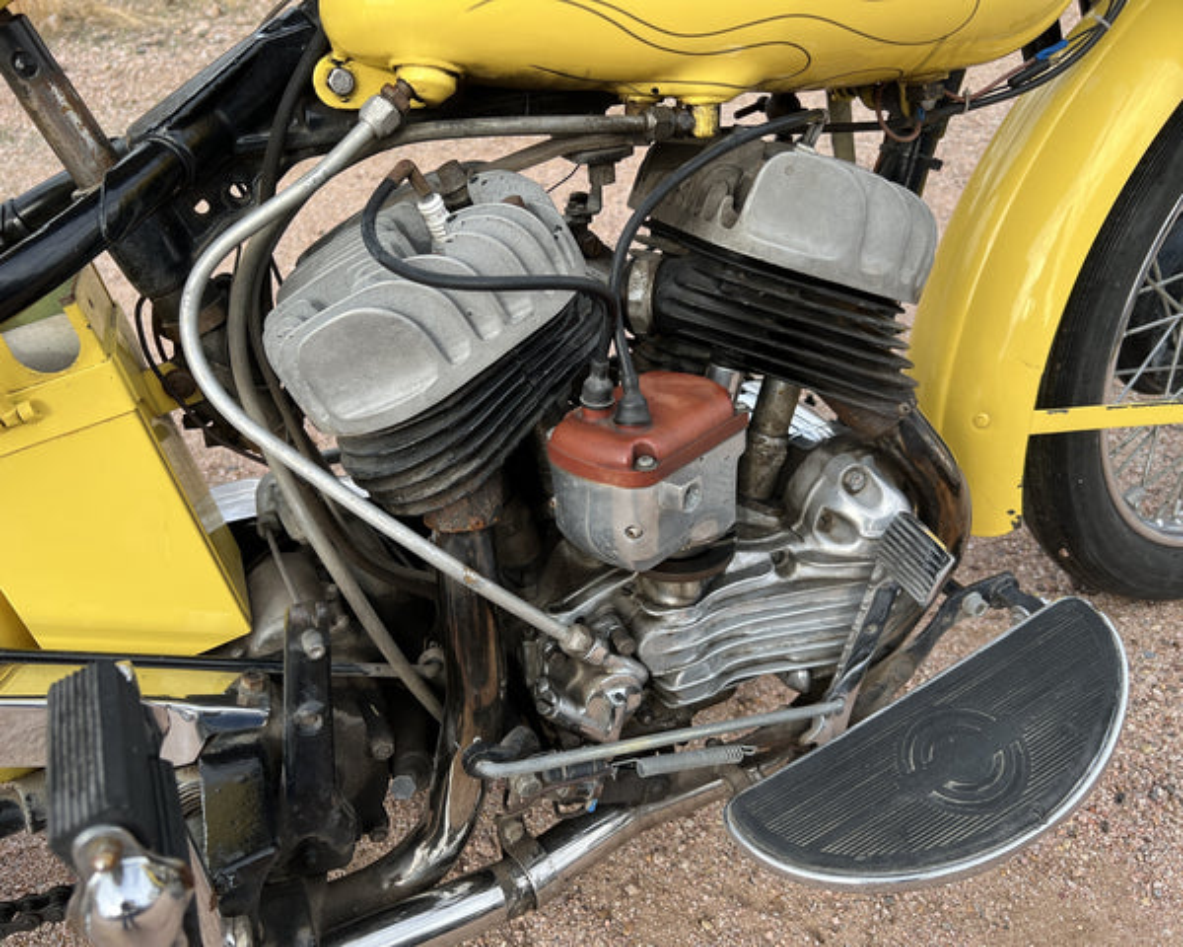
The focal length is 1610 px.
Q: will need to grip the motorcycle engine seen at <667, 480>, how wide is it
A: About 432 mm.
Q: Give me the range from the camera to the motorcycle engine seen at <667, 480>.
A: About 1042 mm.
